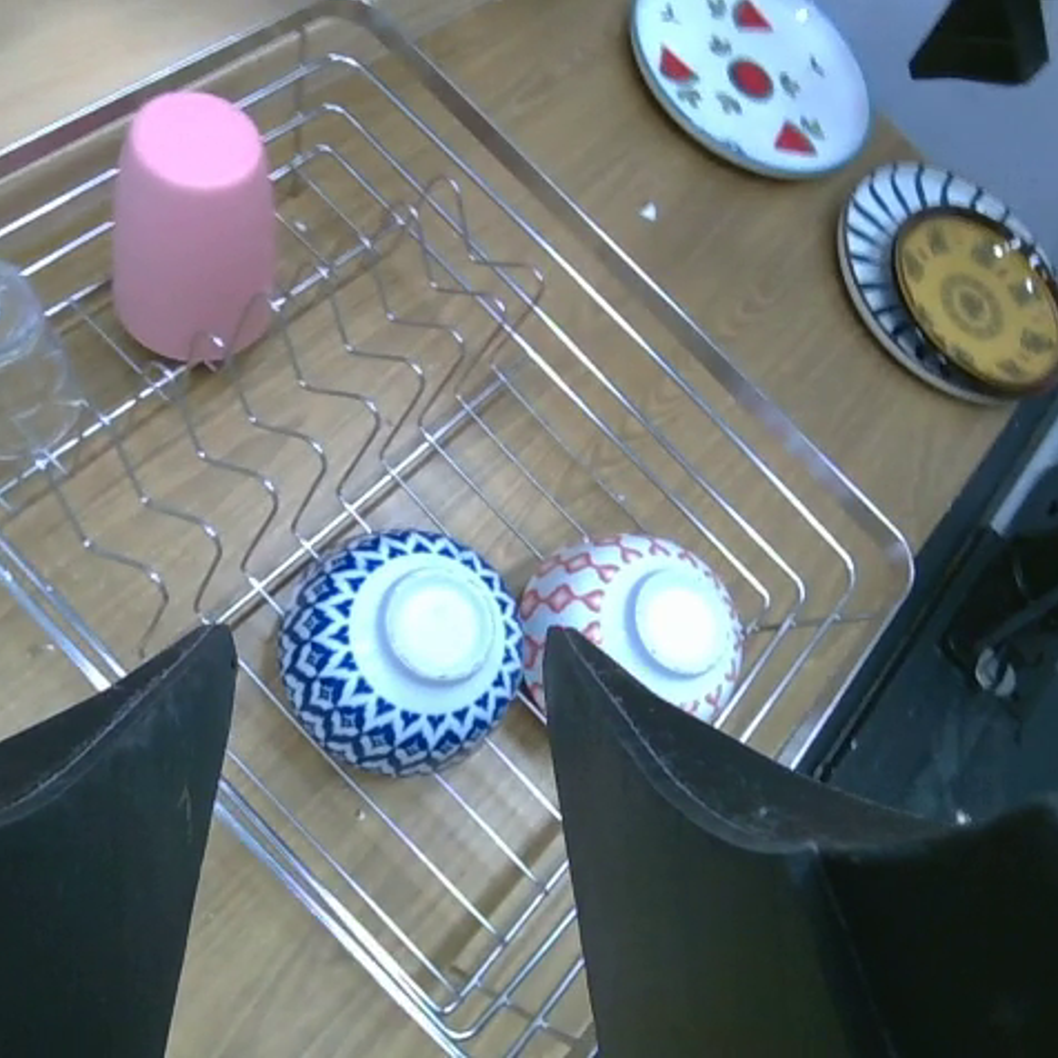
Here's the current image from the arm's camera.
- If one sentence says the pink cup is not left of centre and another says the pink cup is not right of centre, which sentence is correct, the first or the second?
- the second
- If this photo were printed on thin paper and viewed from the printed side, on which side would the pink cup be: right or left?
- left
